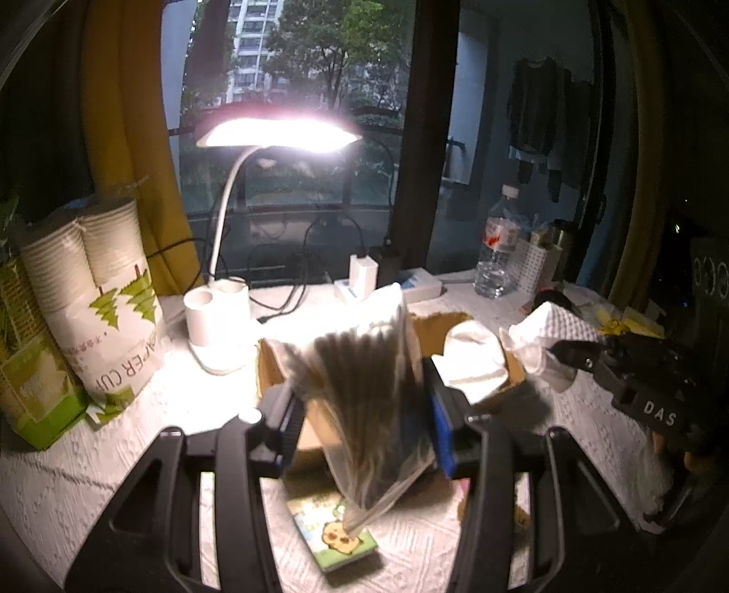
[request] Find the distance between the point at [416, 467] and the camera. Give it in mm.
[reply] 99 millimetres from the camera.
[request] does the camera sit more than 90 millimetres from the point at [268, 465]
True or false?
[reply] False.
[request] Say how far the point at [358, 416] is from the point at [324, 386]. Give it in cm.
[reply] 1.8 centimetres
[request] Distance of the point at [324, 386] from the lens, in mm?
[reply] 85 millimetres from the camera.
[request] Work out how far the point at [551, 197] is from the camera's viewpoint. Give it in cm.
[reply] Roughly 131.6 centimetres from the viewpoint.
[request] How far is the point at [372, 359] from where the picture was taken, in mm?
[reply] It's roughly 96 millimetres from the lens.
